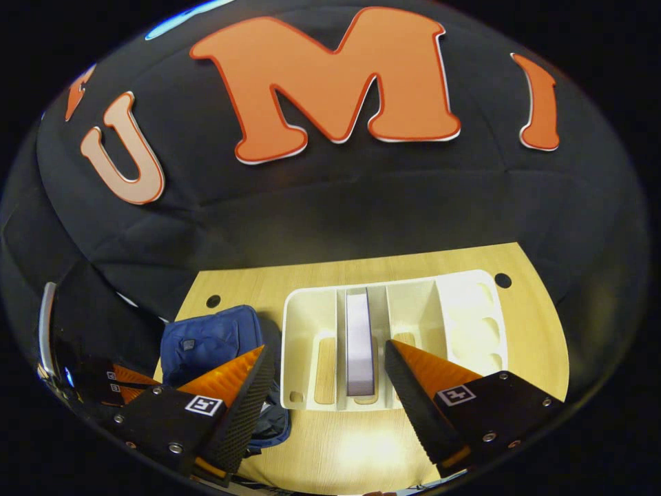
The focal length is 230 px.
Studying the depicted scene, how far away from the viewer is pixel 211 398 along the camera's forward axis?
0.062 metres

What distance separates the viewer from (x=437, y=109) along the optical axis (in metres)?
0.247

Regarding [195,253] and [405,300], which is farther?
[195,253]

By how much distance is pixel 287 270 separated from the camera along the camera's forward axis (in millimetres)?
629

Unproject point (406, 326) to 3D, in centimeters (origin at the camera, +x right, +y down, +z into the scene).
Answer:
(16.3, 18.6, 42.2)

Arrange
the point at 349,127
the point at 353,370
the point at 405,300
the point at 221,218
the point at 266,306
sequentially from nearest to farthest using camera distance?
the point at 353,370, the point at 349,127, the point at 405,300, the point at 221,218, the point at 266,306

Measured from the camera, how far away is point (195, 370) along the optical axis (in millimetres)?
322

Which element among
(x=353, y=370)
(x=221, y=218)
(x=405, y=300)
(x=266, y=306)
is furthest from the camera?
(x=266, y=306)

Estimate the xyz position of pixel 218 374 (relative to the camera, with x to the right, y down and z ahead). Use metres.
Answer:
(-0.060, 0.079, 0.091)

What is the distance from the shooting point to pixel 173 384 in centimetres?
28.9

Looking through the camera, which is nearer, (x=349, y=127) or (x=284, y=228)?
(x=349, y=127)

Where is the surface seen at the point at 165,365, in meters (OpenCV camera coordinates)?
(-0.365, 0.298, 0.323)

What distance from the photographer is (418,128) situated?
10.96 inches

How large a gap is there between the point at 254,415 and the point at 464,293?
33.7cm

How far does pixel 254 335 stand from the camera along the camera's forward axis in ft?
1.232

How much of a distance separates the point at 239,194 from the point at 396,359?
1.305 ft

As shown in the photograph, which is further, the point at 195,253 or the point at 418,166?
the point at 195,253

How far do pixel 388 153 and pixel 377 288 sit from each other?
9.82 inches

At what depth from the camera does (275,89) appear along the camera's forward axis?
226 mm

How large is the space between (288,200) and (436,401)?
0.407 m

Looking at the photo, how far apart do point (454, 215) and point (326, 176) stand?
0.976 feet

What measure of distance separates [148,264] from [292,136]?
1.983ft

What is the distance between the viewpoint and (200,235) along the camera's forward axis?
481 millimetres
